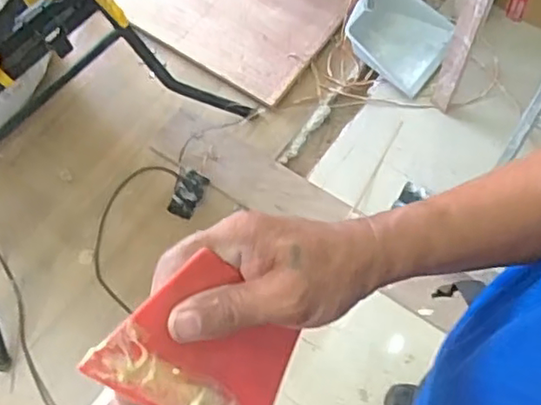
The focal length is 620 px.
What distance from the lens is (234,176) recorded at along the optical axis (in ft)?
5.051

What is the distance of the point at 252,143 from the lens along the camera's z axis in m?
1.578

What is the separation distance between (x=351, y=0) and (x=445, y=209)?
57.61 inches

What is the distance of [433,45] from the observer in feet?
5.433

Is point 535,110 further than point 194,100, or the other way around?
point 194,100

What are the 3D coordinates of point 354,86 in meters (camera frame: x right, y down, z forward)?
(0.223, -0.308, 1.617)

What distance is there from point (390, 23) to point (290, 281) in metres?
1.447

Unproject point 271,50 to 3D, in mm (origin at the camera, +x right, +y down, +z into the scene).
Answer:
(4, -412, 1664)

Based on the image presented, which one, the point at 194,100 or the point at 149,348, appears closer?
the point at 149,348

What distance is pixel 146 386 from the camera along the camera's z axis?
0.334m

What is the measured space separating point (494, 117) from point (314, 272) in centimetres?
133.5

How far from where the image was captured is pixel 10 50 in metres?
1.065

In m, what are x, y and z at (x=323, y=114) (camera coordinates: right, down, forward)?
(0.140, -0.234, 1.626)

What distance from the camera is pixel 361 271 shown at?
36.1cm

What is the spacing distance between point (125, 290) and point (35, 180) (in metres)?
0.389

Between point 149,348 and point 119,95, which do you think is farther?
point 119,95

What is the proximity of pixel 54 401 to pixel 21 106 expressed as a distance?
28.63 inches

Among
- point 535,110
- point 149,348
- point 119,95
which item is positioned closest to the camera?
point 149,348

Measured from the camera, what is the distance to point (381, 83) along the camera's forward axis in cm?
160.8

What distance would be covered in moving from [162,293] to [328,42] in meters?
1.428

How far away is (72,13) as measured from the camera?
42.80 inches

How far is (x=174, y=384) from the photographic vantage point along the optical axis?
340 mm

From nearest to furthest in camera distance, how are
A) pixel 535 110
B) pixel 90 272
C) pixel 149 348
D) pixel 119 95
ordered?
1. pixel 149 348
2. pixel 535 110
3. pixel 90 272
4. pixel 119 95
